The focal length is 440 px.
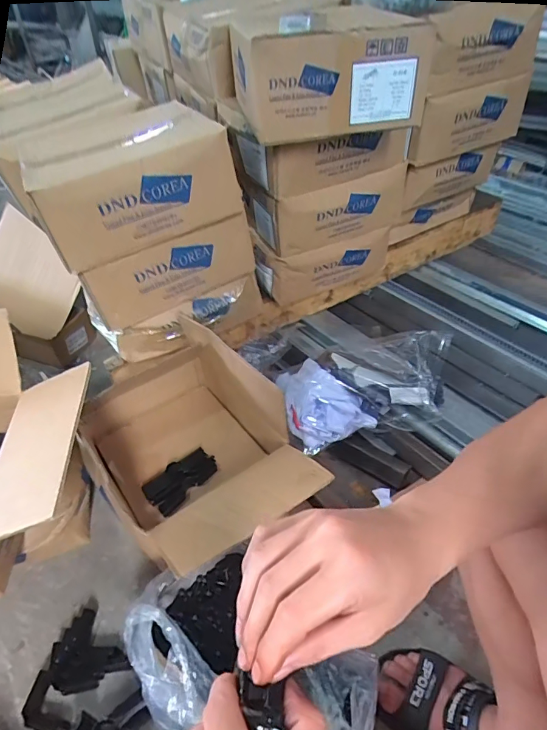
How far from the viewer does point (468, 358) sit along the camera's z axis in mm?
1025

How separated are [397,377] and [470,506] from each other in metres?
0.58

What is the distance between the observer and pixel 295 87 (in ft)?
2.12

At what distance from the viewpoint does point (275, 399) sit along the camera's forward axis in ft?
2.38

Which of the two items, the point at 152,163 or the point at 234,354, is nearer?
the point at 152,163

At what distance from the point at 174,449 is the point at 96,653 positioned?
14.31 inches

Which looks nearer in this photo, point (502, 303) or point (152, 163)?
point (152, 163)

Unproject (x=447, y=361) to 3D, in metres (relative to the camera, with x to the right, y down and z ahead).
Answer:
(0.400, -0.008, 1.009)

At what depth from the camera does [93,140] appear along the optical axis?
794 millimetres

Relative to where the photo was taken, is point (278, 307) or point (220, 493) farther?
point (278, 307)

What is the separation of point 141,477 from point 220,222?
49.7 centimetres

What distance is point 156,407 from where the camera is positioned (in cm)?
94.7

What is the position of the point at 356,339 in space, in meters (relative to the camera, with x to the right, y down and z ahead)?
(0.195, -0.059, 1.032)

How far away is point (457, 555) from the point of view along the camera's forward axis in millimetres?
296

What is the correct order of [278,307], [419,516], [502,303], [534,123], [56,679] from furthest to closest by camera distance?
1. [534,123]
2. [502,303]
3. [278,307]
4. [56,679]
5. [419,516]

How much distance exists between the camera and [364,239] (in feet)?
3.26

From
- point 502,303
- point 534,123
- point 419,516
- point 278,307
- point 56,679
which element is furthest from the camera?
point 534,123

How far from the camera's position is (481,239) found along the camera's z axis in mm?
1415

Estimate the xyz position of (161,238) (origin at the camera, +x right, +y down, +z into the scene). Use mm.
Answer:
(-185, -208, 725)

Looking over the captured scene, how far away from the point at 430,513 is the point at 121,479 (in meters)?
0.66

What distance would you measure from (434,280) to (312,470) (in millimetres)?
775

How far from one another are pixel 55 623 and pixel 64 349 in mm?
619

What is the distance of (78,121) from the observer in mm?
826
